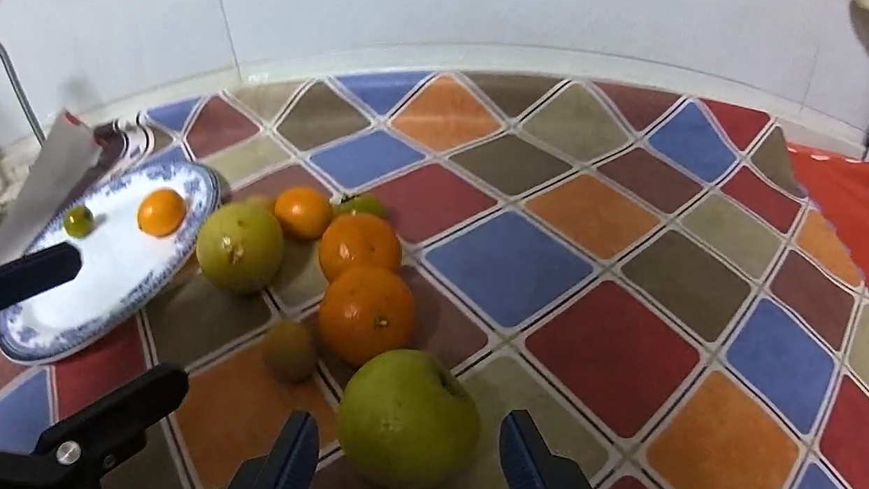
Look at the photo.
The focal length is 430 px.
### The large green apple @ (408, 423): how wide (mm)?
46

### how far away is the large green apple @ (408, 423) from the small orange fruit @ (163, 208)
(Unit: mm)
238

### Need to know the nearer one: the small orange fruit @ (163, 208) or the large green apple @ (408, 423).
large green apple

